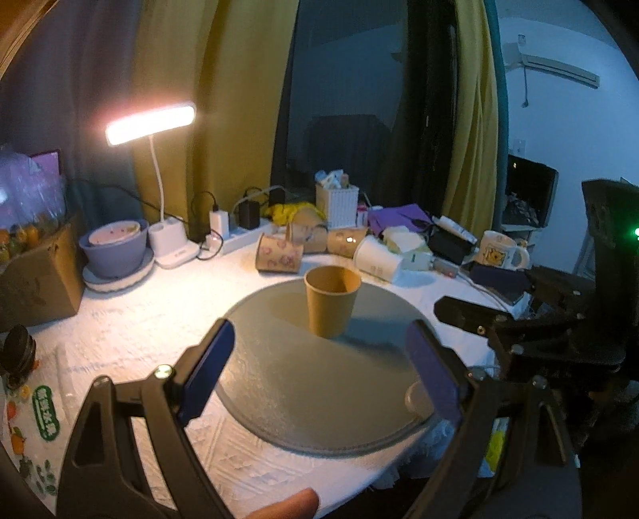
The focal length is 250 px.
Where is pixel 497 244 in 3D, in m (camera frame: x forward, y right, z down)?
(0.460, 0.416, -0.035)

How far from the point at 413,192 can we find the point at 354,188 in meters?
0.643

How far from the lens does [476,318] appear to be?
0.121 m

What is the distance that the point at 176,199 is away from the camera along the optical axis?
46.6 centimetres

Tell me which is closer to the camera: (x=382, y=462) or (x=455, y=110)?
(x=382, y=462)

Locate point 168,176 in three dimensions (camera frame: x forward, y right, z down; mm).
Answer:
(428, -317, -176)

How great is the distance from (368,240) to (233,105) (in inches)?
16.33

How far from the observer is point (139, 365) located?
0.223 metres

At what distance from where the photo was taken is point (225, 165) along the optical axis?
1.680 feet

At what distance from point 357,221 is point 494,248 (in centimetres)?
39.0

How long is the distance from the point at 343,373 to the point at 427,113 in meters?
1.220

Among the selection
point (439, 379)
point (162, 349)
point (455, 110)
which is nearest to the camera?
point (439, 379)

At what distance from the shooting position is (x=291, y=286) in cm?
41.9

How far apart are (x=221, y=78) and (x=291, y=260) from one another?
0.427 metres

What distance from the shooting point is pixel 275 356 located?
278mm

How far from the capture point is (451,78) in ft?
2.815

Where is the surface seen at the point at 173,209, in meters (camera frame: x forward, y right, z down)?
(0.472, -0.324, -0.111)

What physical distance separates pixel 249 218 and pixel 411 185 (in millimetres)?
942

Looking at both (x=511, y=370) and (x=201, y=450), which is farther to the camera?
(x=201, y=450)

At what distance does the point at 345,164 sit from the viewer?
90.3cm

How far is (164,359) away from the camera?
0.244m

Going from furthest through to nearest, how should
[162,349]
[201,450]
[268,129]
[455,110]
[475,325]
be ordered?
[455,110], [268,129], [162,349], [201,450], [475,325]

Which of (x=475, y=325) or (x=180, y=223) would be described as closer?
(x=475, y=325)
